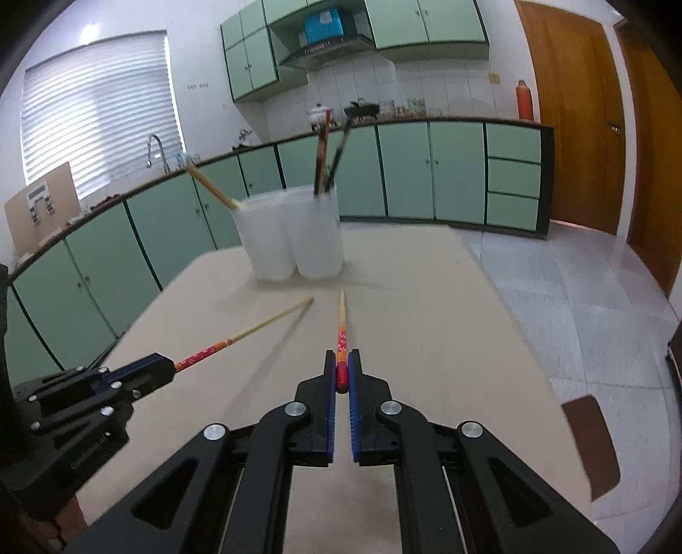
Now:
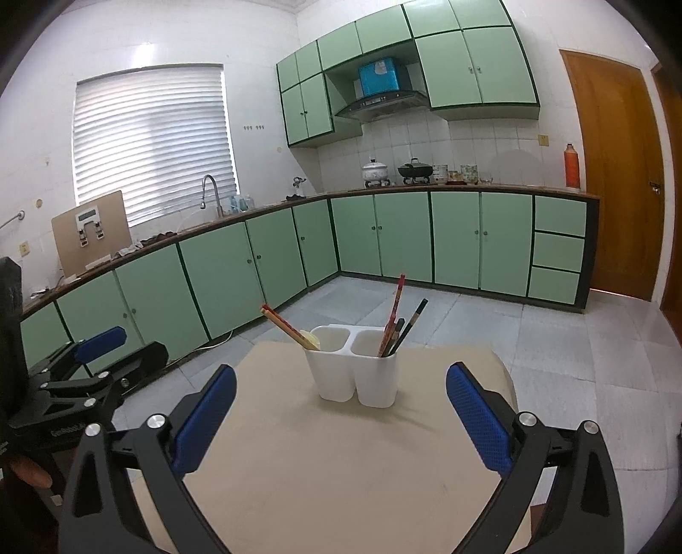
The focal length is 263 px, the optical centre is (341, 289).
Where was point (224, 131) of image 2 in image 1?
[168, 92]
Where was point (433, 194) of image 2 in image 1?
[380, 128]
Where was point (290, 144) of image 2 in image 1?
[235, 99]
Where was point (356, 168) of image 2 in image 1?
[302, 114]
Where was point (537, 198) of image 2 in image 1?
[488, 126]
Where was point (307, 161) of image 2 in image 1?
[252, 115]
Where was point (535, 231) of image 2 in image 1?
[488, 158]
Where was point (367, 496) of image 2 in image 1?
[314, 369]
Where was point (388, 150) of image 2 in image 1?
[334, 95]
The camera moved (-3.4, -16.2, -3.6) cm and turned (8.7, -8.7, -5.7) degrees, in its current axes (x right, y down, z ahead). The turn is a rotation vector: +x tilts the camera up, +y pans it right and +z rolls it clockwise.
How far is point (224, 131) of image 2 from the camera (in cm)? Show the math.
Match in image 1: (168, 92)
Lens distortion: too large to triangulate
Estimated depth ≈ 187.5 cm
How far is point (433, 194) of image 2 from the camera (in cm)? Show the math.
Match in image 1: (380, 128)
Lens distortion: too large to triangulate
Estimated depth ≈ 166.0 cm
